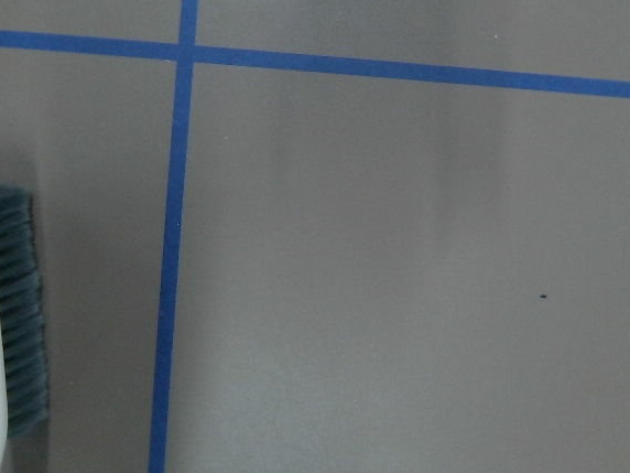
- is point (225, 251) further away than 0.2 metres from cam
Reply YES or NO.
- YES
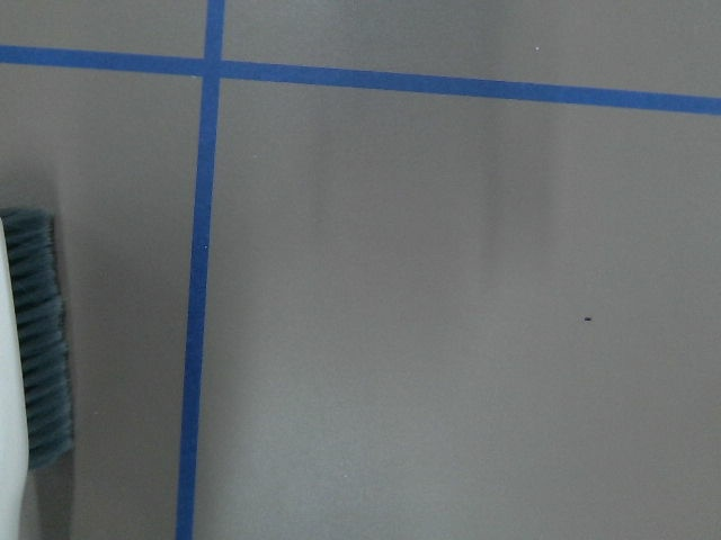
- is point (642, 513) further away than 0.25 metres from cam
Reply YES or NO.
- YES
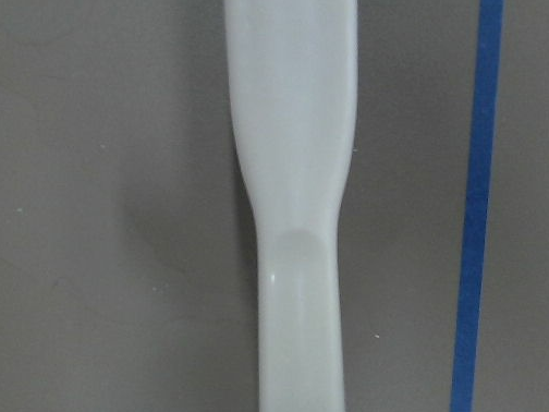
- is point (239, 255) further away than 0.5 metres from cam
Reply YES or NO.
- NO
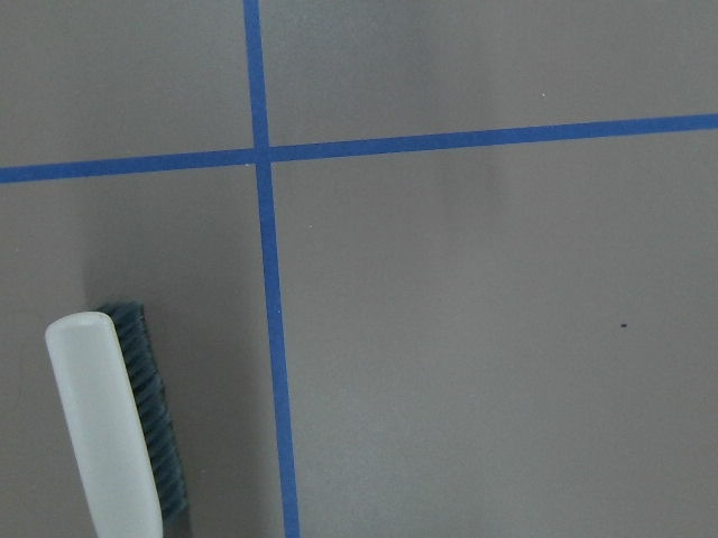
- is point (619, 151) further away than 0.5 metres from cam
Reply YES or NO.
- NO
